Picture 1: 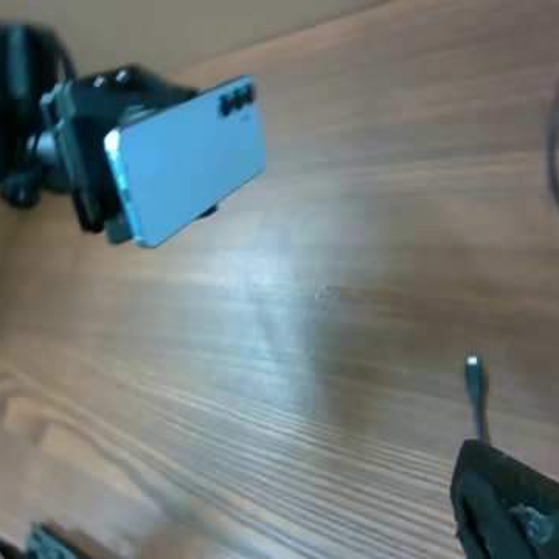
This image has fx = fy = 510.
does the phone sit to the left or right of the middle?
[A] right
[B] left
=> B
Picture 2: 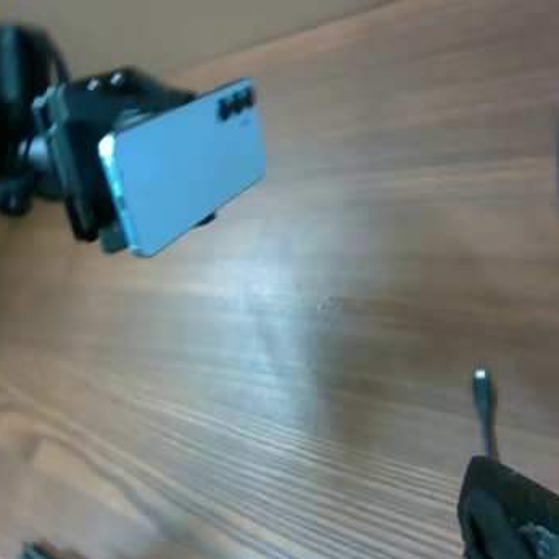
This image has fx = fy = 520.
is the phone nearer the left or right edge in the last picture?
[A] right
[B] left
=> B
